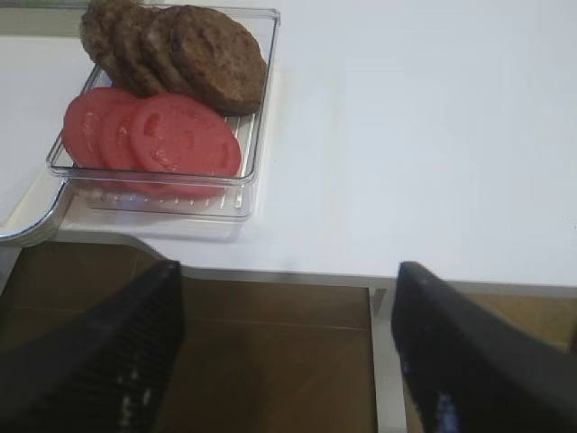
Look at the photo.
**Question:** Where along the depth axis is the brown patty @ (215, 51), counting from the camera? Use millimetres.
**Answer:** ~344 mm

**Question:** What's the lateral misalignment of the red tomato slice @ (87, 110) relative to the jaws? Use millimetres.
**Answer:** 135 mm left

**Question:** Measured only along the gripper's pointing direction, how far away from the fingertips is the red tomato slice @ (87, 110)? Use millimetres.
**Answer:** ~196 mm

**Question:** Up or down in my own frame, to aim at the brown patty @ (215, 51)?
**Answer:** up

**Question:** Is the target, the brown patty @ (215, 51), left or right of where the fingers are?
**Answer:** left

